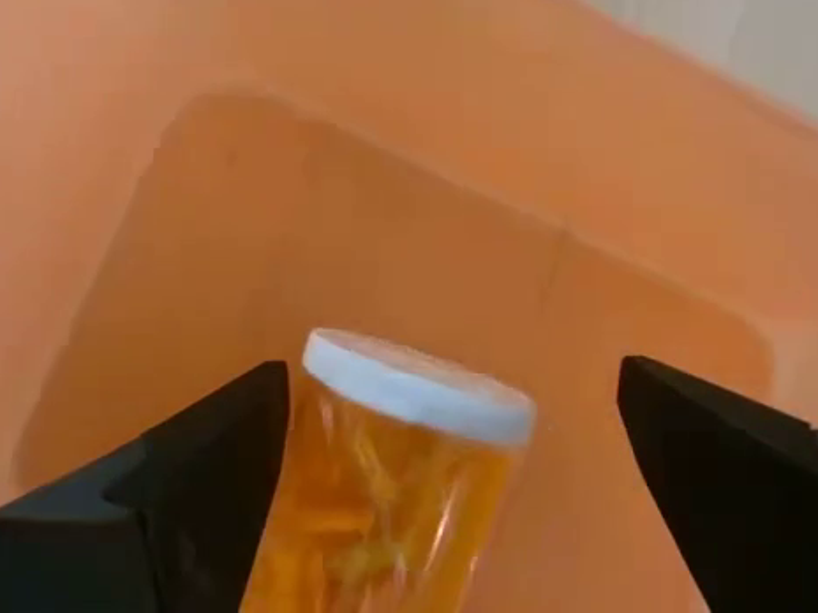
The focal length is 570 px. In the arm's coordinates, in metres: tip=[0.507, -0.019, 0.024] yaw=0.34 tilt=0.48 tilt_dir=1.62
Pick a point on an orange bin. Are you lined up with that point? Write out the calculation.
Orange bin: pixel (425, 243)
Spot straight below the gripper: (463, 392)
Error right in the image ≈ -0.003 m
Error up in the image ≈ 0.034 m
Image right, in the arm's axes = (cos(yaw), sin(yaw)) = (cos(0.34), sin(0.34)) = (0.943, 0.333)
Image up, in the arm's axes = (-sin(yaw), cos(yaw)) = (-0.333, 0.943)
Move = error right × image right + error up × image up = -0.003 × (0.943, 0.333) + 0.034 × (-0.333, 0.943) = (-0.014, 0.031) m
Target = tip + move = (0.507, -0.019) + (-0.014, 0.031) = (0.493, 0.012) m
Distance to move = √((-0.014)² + 0.031²) = 0.034 m
Lined up (within 0.02 m)? 0.034 ≥ 0.02, so no
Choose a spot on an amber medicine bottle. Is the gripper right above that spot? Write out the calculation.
Amber medicine bottle: pixel (394, 472)
Spot straight below the gripper: (463, 392)
Error right in the image ≈ -0.013 m
Error up in the image ≈ -0.016 m
Image right, in the arm's axes = (cos(yaw), sin(yaw)) = (cos(0.34), sin(0.34)) = (0.943, 0.333)
Image up, in the arm's axes = (-sin(yaw), cos(yaw)) = (-0.333, 0.943)
Move = error right × image right + error up × image up = -0.013 × (0.943, 0.333) + (-0.016) × (-0.333, 0.943) = (-0.007, -0.019) m
Target = tip + move = (0.507, -0.019) + (-0.007, -0.019) = (0.500, -0.038) m
Distance to move = √((-0.007)² + (-0.019)²) = 0.02025 m
Lined up (within 0.02 m)? 0.02025 ≥ 0.02, so no
